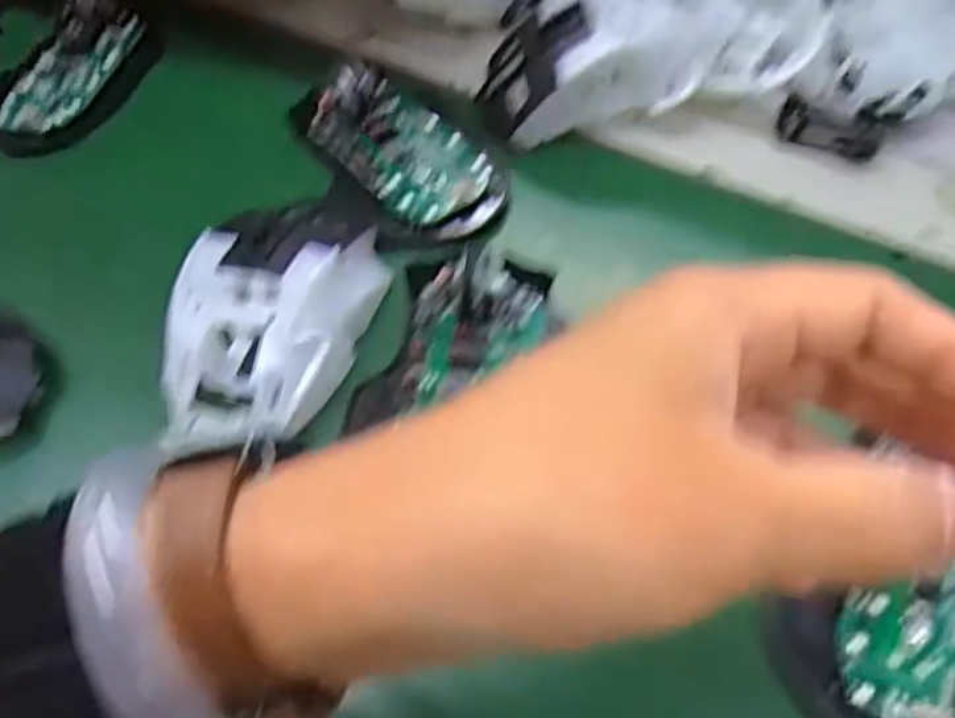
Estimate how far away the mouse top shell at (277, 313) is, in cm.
30.3
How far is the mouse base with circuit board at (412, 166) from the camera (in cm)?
36.0
